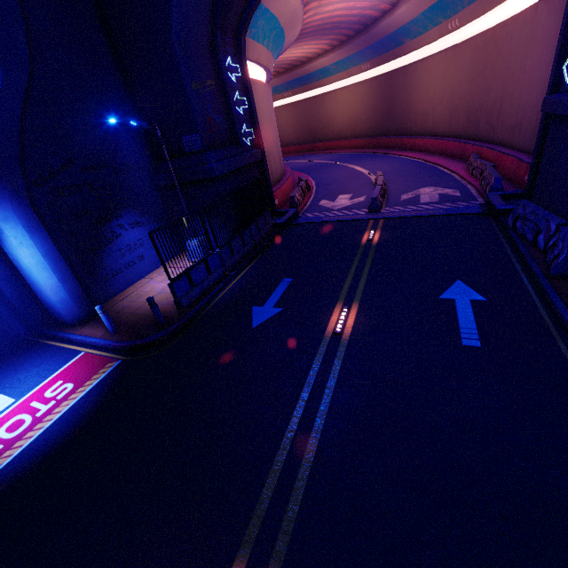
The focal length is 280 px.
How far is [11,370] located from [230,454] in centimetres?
849

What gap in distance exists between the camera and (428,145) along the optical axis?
26.7 metres

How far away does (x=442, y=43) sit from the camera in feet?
76.3

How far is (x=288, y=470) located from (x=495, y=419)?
3694 mm

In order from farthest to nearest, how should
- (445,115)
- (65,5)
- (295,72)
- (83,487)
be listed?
1. (295,72)
2. (445,115)
3. (65,5)
4. (83,487)

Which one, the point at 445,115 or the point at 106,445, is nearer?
the point at 106,445

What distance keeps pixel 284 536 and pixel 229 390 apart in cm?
305

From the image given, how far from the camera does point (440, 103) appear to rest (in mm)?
24547

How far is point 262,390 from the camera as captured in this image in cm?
645

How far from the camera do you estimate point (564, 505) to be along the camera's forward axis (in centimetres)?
381

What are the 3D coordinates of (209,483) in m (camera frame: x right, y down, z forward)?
(-1.28, 3.45, 4.92)

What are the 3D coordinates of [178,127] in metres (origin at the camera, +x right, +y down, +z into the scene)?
(-4.52, -6.74, 12.22)

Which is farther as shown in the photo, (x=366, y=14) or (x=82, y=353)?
(x=366, y=14)

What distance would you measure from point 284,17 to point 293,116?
32.6 m

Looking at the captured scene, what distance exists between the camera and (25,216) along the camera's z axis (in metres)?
8.82

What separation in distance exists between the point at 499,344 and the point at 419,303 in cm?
216

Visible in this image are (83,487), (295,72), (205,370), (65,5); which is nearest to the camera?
(83,487)

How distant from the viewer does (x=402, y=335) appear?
23.3ft

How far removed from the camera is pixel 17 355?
9.72 metres

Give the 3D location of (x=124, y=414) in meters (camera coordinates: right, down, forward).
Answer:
(-3.69, 3.04, 6.59)

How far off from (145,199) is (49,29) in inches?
236

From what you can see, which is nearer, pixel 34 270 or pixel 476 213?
pixel 34 270

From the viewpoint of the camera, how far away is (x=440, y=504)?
4070 millimetres
